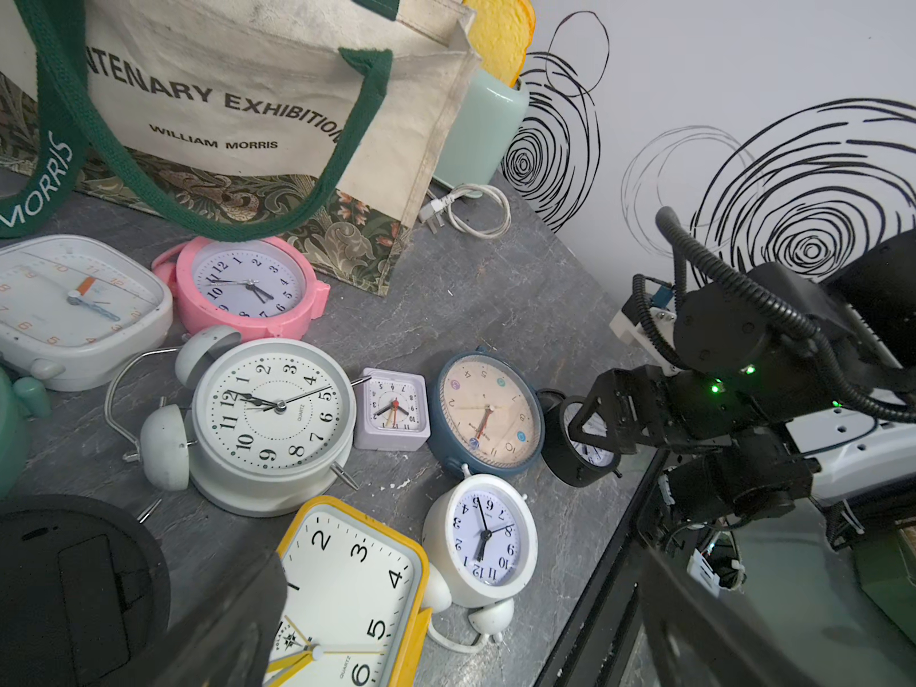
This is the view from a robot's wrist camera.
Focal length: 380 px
From the camera's view, to sweep the small black twin-bell alarm clock at column 577, row 446 away from the gripper, do you sweep to the left?
No
Would it be a mistake to say the yellow square clock at column 351, row 593 is farther from the camera than the small black twin-bell alarm clock at column 577, row 446?
Yes
From the wrist camera's view, if the gripper slides left, is it moving toward or away from the small black twin-bell alarm clock at column 577, row 446?
Away from
In the camera view, which side of the yellow square clock at column 351, row 593, left or right, faces toward the gripper?
Right
Does dragging the cream canvas bag at column 249, row 101 leftward take it away from the middle of the image?
Yes
